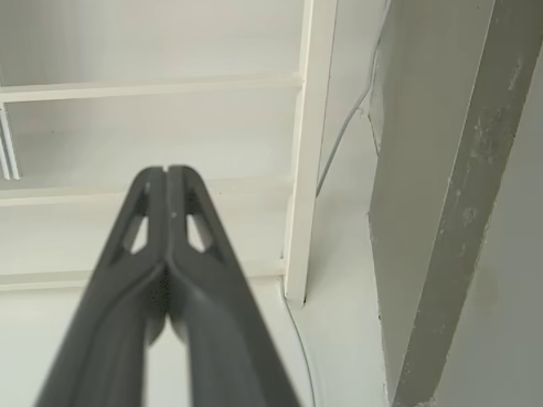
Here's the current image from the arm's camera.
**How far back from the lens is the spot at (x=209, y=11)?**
99.8 cm

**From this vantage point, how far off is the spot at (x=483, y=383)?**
94.6 cm

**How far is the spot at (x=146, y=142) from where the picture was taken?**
110.4 cm

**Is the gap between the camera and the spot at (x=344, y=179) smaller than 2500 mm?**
yes

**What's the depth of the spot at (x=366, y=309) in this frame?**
113.7 cm

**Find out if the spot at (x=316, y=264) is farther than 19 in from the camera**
yes

